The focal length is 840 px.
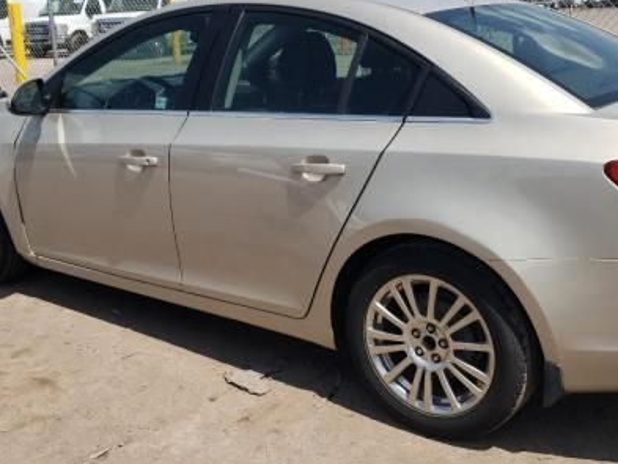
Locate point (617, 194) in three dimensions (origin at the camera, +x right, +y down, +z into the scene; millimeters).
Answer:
(935, -114, 2505)

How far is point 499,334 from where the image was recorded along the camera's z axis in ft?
9.19

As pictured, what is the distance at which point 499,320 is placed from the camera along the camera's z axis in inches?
110

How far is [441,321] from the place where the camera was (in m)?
2.96

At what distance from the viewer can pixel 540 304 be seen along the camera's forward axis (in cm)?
268

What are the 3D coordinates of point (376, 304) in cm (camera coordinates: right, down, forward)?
(25, 27, 310)

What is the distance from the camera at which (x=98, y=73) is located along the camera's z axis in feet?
13.5

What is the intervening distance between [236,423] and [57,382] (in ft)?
3.02

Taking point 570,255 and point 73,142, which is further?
point 73,142

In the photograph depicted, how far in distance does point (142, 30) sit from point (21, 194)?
112 cm

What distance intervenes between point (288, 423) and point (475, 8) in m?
1.84

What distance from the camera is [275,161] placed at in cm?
325

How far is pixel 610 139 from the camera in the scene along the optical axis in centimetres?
255

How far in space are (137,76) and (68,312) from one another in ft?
4.41

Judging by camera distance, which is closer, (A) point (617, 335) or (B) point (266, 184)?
(A) point (617, 335)

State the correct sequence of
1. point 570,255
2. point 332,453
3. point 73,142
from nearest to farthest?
1. point 570,255
2. point 332,453
3. point 73,142

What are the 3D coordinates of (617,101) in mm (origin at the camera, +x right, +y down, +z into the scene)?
(1064, -450, 2840)

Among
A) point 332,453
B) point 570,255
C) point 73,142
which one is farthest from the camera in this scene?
point 73,142

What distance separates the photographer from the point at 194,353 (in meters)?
3.97

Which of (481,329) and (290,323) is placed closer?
(481,329)

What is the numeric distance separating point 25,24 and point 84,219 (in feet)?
69.7

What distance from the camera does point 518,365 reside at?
9.20ft

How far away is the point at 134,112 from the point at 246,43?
0.67 metres
